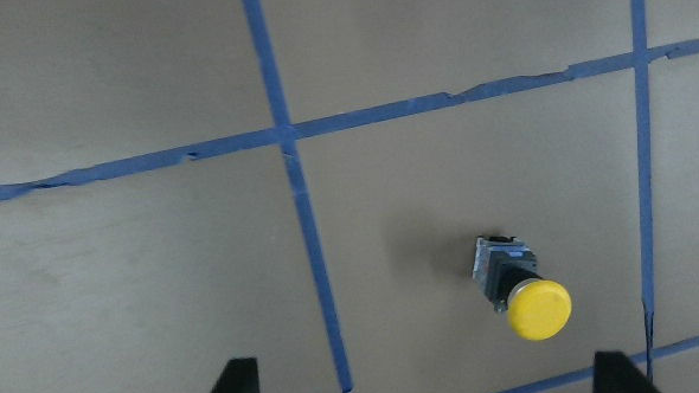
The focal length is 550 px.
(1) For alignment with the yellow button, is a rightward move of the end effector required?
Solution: Yep.
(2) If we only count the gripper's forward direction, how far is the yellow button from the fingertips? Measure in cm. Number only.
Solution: 15.4
